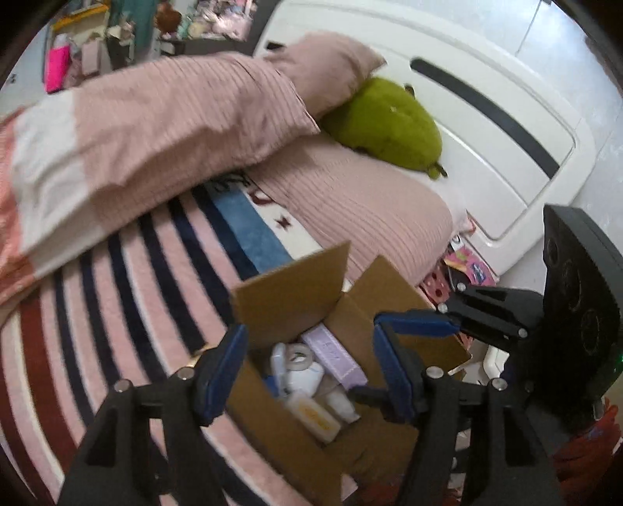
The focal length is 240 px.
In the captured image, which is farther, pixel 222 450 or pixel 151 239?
pixel 151 239

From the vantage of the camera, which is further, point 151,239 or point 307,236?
point 307,236

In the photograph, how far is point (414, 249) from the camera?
40.0cm

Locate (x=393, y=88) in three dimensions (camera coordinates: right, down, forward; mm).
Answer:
(220, -464, 481)

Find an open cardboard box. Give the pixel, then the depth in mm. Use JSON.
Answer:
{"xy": [288, 292], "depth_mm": 212}

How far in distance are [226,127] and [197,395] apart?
0.420m

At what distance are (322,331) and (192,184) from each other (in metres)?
0.336

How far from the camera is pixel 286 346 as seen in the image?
0.982ft

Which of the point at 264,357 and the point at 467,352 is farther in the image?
the point at 264,357

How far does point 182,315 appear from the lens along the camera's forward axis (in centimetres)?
30.5

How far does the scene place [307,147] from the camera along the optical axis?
520 mm

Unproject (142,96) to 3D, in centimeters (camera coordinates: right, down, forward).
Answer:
(-30.3, -30.1, 27.1)

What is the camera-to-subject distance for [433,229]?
1.442ft

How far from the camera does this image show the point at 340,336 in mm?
308

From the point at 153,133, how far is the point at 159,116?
0.035 metres

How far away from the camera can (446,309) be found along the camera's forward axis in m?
0.152

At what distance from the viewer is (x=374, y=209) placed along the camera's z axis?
42.9 centimetres

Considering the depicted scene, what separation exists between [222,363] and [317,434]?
22.5 cm

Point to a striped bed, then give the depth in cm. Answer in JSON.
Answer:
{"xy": [129, 265], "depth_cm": 31.8}
